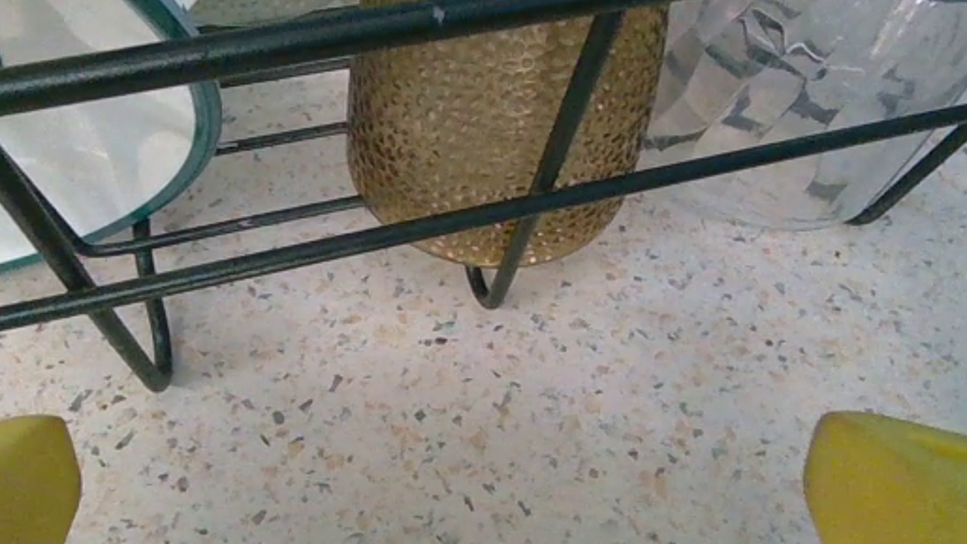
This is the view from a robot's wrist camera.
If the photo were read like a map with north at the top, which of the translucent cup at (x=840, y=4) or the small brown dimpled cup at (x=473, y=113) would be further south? the small brown dimpled cup
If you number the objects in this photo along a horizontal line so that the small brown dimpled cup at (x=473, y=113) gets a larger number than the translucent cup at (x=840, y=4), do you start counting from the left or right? right
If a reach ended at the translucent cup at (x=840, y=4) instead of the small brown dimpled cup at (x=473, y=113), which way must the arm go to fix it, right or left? left
